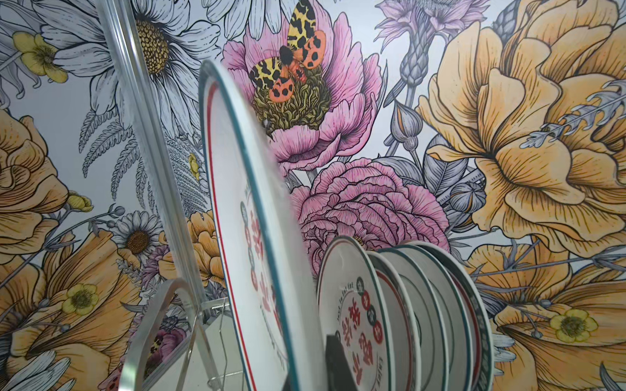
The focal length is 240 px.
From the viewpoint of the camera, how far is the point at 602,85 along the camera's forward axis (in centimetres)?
29.8

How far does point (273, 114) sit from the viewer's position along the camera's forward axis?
1.574 feet

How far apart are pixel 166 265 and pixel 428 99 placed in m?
0.722

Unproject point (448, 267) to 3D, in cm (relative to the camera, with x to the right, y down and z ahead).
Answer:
(13.9, 6.9, 23.9)

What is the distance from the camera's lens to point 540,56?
0.313 metres

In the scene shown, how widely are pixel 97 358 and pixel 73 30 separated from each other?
618 mm

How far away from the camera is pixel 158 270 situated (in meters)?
0.639

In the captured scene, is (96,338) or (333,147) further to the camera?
(96,338)

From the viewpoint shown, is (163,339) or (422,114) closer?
(422,114)

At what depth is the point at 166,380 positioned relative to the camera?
22.66 inches

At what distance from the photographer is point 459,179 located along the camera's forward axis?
387 millimetres

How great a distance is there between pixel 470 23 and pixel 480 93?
85 mm

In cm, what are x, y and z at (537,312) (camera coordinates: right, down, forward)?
(38.9, 18.9, 39.5)

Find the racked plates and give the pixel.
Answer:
(420,319)

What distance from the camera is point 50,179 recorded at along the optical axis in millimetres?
443

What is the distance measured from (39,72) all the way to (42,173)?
0.159 m

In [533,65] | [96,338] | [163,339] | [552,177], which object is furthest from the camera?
[163,339]

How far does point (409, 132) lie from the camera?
0.397 meters
